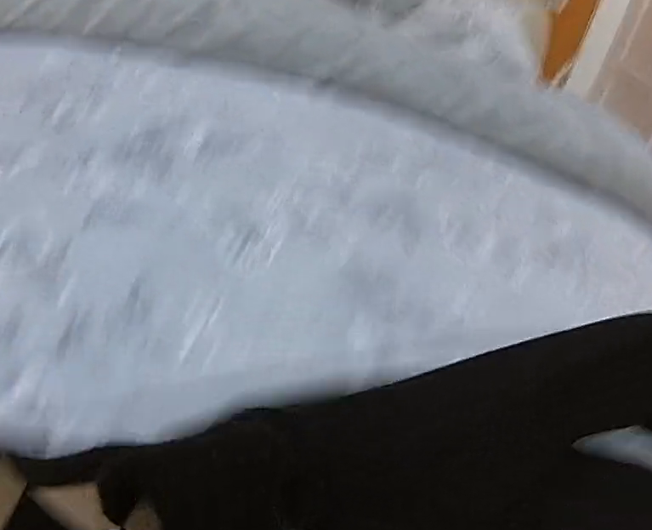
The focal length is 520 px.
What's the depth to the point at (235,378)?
344 mm
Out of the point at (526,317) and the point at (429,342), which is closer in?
the point at (429,342)
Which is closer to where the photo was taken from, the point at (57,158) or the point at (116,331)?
the point at (116,331)
